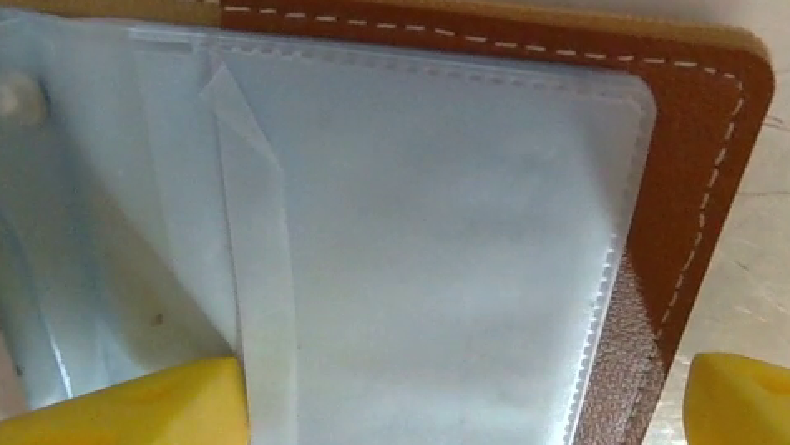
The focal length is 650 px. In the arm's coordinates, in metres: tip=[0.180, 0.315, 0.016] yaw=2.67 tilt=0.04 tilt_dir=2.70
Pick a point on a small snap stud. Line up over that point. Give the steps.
Small snap stud: pixel (12, 97)
Where the gripper would land: (465, 388)
Offset right in the picture ≈ -0.050 m
Offset up in the picture ≈ 0.046 m
Picture right, in the arm's axes = (cos(yaw), sin(yaw)) = (cos(2.67), sin(2.67)) = (-0.891, 0.454)
Picture up, in the arm's axes = (-sin(yaw), cos(yaw)) = (-0.454, -0.891)
Move = offset right * picture right + offset up * picture up = -0.050 * (-0.891, 0.454) + 0.046 * (-0.454, -0.891) = (0.024, -0.064) m
Goal = tip + move = (0.180, 0.315) + (0.024, -0.064) = (0.204, 0.251) m
Length of the move = sqrt(0.024^2 + (-0.064)^2) = 0.068 m
Lined up already (within 0.02 m)? 0.068 >= 0.02, so no
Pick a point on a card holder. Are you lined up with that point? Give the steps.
Card holder: pixel (699, 158)
Where the gripper would land: (465, 388)
Offset right in the picture ≈ 0.027 m
Offset up in the picture ≈ 0.037 m
Picture right, in the arm's axes = (cos(yaw), sin(yaw)) = (cos(2.67), sin(2.67)) = (-0.891, 0.454)
Picture up, in the arm's axes = (-sin(yaw), cos(yaw)) = (-0.454, -0.891)
Move = offset right * picture right + offset up * picture up = 0.027 * (-0.891, 0.454) + 0.037 * (-0.454, -0.891) = (-0.041, -0.021) m
Goal = tip + move = (0.180, 0.315) + (-0.041, -0.021) = (0.139, 0.294) m
Length of the move = sqrt((-0.041)^2 + (-0.021)^2) = 0.046 m
Lined up (within 0.02 m)? 0.046 >= 0.02, so no
